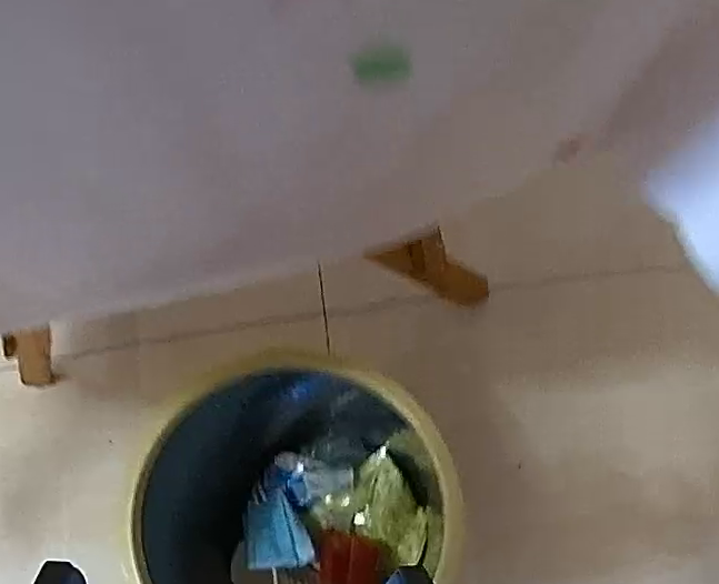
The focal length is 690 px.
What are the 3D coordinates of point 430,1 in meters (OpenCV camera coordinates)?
(0.017, -0.061, 0.135)

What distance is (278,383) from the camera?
1.840 feet

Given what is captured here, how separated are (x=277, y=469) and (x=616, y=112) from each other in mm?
519

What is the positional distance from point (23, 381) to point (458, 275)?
516 millimetres

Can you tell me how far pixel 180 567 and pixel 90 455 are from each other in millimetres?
300

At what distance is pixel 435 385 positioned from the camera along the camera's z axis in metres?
0.711

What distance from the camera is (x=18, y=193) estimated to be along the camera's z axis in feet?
0.545

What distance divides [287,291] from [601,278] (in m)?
0.355

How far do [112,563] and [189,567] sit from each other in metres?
0.239

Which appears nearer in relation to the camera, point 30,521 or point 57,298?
point 57,298

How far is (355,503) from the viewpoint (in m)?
0.606

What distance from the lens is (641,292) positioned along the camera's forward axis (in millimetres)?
724

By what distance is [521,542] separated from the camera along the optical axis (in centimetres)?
64.3

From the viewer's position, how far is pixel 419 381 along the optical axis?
714 mm

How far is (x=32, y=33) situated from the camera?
118 mm

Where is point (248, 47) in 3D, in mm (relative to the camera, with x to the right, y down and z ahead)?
(-21, -53, 138)

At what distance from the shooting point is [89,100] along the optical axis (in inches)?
5.56

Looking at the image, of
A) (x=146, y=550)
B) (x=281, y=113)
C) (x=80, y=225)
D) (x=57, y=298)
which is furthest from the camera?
(x=146, y=550)

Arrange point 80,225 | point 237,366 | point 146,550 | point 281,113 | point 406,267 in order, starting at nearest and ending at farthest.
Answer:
point 281,113
point 80,225
point 146,550
point 237,366
point 406,267

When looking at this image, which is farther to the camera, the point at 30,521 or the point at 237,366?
the point at 30,521

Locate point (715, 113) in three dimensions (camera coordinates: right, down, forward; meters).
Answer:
(0.110, -0.058, 0.184)

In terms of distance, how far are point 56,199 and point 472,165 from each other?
0.120 meters
